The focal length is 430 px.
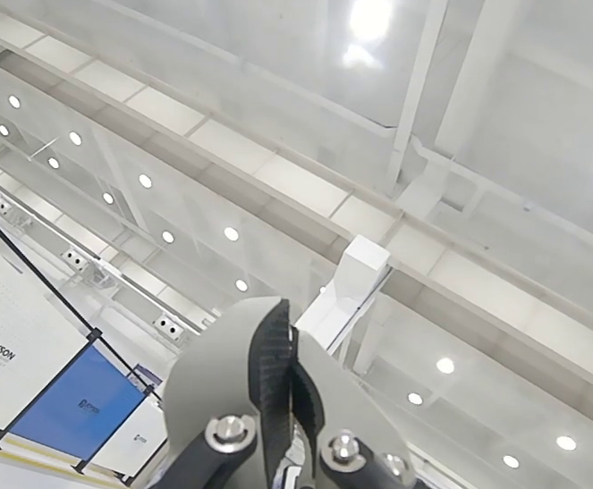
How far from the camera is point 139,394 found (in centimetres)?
439.1

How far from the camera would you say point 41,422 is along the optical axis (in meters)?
3.367

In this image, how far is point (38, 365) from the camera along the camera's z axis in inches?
121.33

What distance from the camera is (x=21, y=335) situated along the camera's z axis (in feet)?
9.333

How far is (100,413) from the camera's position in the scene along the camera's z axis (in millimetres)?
4014

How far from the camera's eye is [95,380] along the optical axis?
3.728 meters

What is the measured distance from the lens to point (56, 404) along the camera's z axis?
3434 millimetres

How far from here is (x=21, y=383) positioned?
301.1cm
